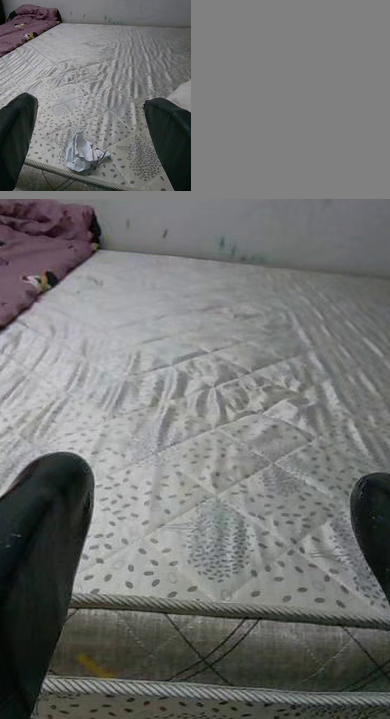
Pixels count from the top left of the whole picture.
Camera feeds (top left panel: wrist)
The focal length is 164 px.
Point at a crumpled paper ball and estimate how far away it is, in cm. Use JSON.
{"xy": [83, 153], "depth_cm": 31.8}
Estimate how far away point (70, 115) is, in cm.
45.2
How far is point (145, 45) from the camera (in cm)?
91.4
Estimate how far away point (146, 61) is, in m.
0.73
